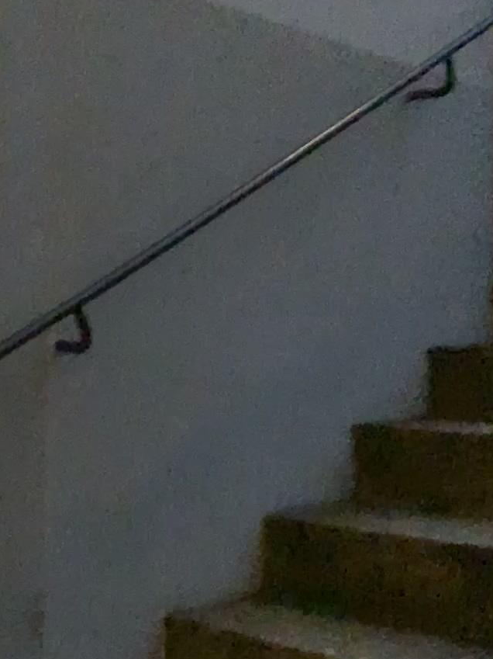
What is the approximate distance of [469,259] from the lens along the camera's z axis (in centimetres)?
322

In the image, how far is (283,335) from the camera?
2.66 meters

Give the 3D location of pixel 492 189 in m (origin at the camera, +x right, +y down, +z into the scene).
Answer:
(0.64, -0.36, 3.31)

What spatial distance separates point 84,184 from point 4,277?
0.83ft

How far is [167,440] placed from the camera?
240cm

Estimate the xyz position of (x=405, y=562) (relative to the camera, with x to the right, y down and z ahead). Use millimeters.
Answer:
(309, 454, 2415)

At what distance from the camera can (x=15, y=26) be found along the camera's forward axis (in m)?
2.12

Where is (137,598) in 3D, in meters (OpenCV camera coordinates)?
(-0.21, 0.51, 2.34)

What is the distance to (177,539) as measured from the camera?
7.94 ft

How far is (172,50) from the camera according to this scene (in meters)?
2.40

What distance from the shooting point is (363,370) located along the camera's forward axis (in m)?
2.89

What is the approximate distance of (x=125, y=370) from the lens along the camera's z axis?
91.0 inches

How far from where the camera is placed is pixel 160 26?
2.38m
